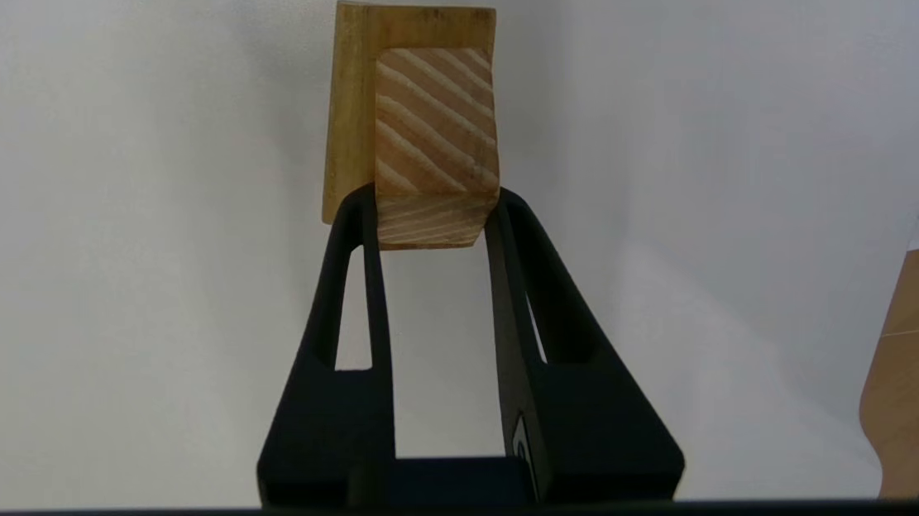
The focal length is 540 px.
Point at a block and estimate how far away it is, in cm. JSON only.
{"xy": [413, 109], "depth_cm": 10.7}
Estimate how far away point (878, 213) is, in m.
0.196
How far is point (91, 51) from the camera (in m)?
0.158
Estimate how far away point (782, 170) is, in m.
0.187
